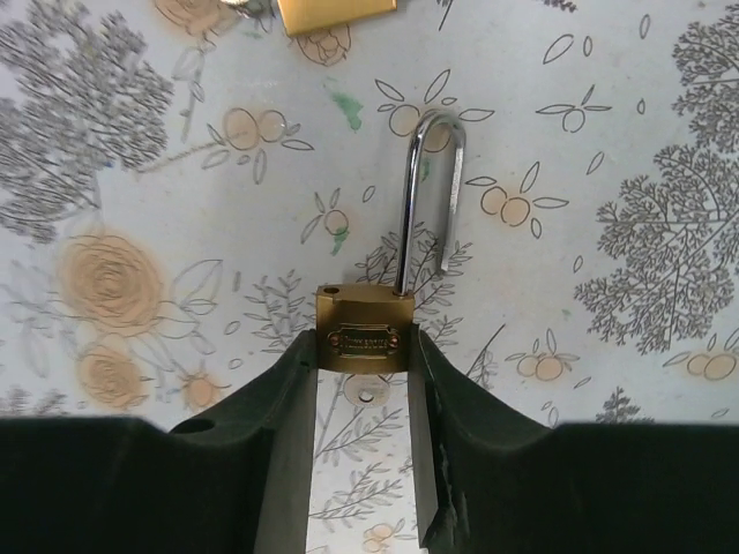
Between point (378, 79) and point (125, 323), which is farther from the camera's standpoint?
point (125, 323)

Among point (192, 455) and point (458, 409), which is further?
point (458, 409)

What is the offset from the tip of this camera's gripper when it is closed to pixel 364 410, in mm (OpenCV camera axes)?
(-1, 31, 27)

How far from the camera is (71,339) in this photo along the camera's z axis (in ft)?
0.578

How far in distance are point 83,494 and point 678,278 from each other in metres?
0.172

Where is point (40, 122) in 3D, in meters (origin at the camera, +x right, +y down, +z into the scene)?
(-0.108, -0.052, 0.147)

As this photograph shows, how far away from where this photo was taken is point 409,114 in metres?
0.138

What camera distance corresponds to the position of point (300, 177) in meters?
0.147

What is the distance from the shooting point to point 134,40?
5.36 inches

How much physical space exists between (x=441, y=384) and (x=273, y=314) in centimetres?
8.8

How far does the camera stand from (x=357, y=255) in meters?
0.156

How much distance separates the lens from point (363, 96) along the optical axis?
0.137 m

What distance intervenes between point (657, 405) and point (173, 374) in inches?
7.31

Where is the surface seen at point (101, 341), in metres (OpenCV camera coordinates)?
(-0.105, 0.023, 0.175)

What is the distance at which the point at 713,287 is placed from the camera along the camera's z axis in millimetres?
150

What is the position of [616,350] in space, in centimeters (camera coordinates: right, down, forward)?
(8.8, 2.4, 16.1)

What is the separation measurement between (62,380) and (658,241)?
22.9 cm

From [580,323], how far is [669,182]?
53 mm

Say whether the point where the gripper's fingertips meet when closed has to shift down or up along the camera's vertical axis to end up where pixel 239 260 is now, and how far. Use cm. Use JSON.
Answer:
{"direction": "up", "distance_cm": 2.7}

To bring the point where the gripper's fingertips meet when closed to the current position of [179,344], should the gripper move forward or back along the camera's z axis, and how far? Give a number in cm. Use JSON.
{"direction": "forward", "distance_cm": 2.4}

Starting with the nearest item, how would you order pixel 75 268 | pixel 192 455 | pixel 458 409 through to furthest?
pixel 192 455
pixel 458 409
pixel 75 268

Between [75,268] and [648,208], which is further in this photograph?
[75,268]

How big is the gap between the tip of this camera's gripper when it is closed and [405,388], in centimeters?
5.5

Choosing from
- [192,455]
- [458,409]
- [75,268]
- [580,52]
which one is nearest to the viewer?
[192,455]

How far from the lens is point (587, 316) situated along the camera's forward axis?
0.157 m

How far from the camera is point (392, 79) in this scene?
0.443ft

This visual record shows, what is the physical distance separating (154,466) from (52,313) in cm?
17.6
